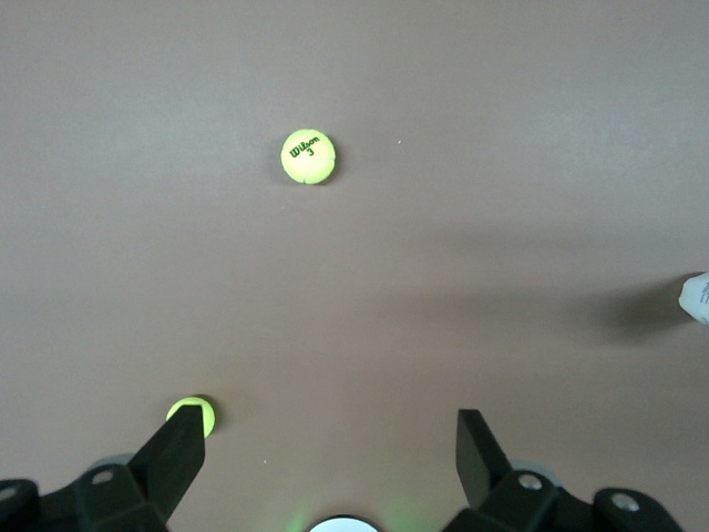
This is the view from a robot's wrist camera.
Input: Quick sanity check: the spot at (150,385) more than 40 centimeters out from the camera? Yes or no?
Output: yes
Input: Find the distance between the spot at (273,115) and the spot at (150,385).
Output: It's about 44.1 centimeters.
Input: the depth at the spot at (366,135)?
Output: Approximately 58.0 centimeters.
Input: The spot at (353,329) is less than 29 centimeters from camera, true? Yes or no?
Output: no
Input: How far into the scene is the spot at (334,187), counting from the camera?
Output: I'd say 59.4 centimeters.
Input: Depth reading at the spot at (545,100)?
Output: About 57.1 centimeters.
